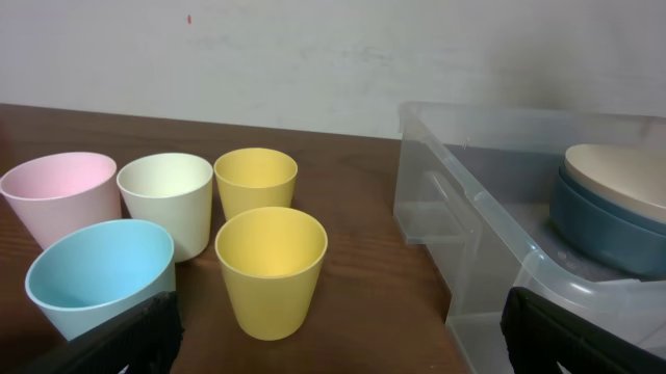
To bring the pale white cup at pixel (164, 180) toward the yellow cup at pixel (272, 240), should the gripper drag it leftward in the image? -> No
Turned a quarter turn counterclockwise, would the pale white cup at pixel (164, 180) sit above the yellow cup at pixel (272, 240) in the picture? -> No
